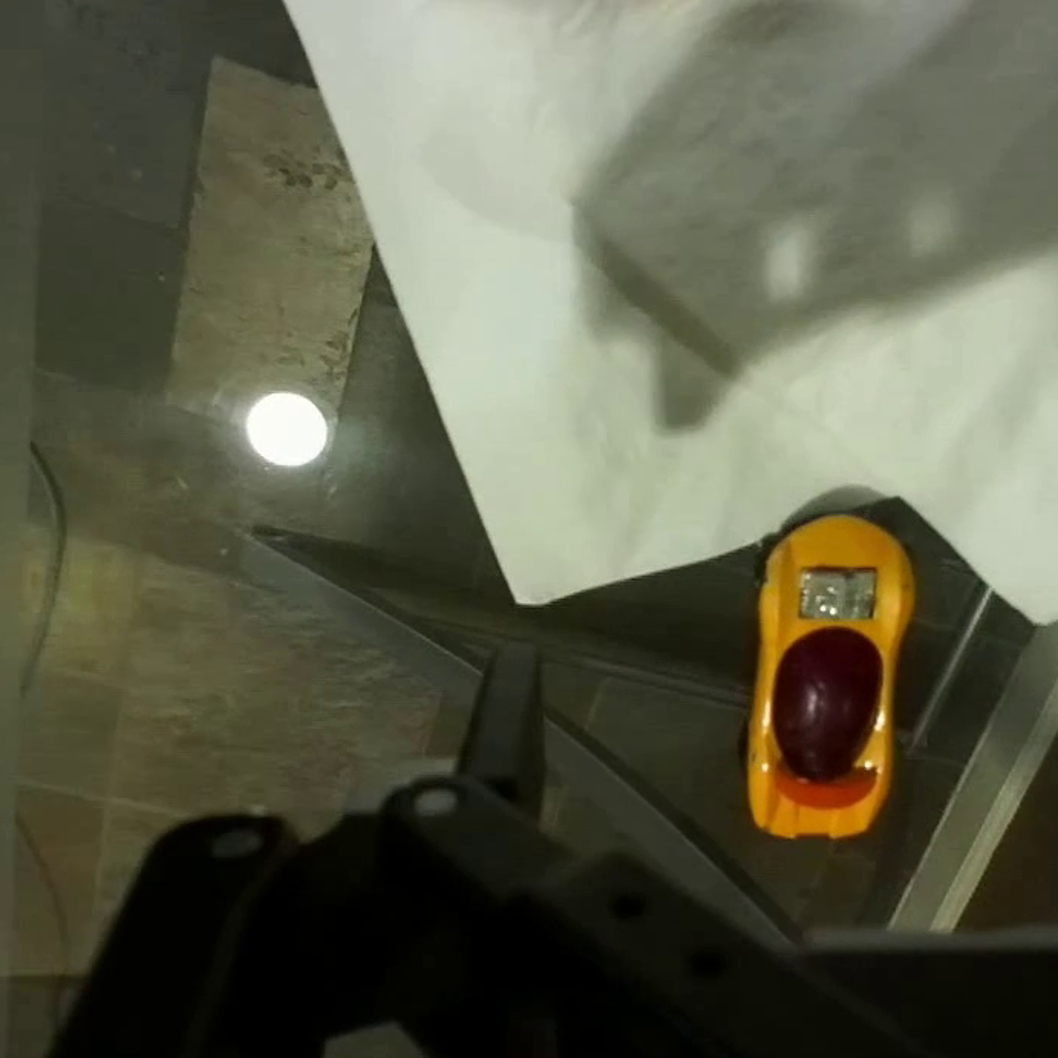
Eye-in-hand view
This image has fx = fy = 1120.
Would you mind estimating how wide the orange car located at (830, 674) is? Round it. 3cm
